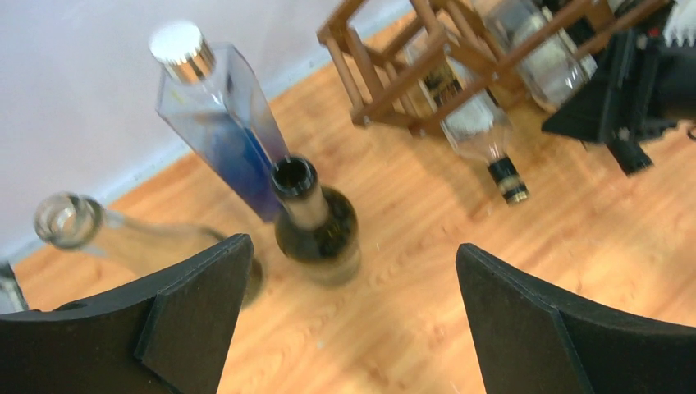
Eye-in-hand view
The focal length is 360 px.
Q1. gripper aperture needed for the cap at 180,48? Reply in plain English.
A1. Just about 1.2 inches.

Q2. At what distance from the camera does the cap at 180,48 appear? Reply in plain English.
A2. Its depth is about 8.6 inches.

